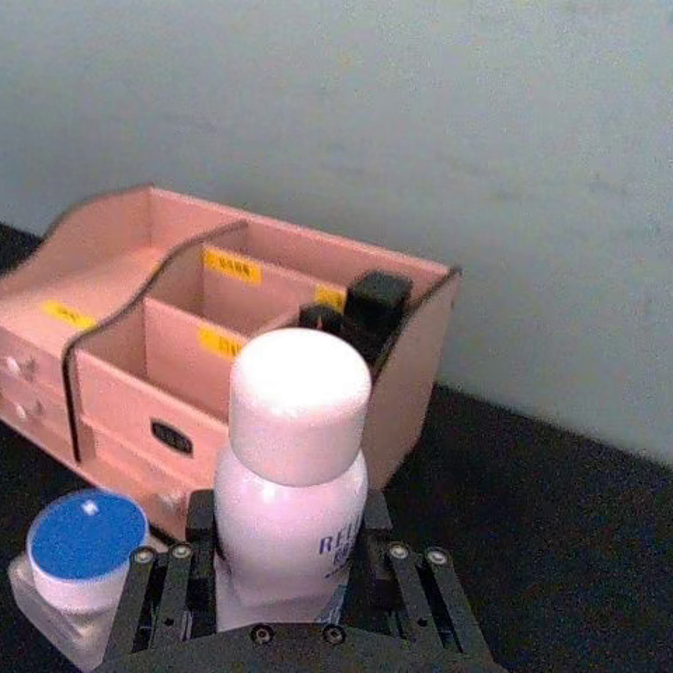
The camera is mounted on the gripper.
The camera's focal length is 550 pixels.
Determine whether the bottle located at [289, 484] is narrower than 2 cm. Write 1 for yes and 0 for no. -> 0
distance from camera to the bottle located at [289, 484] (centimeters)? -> approx. 12.8 cm
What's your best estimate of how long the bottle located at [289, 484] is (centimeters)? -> approx. 7.1 cm
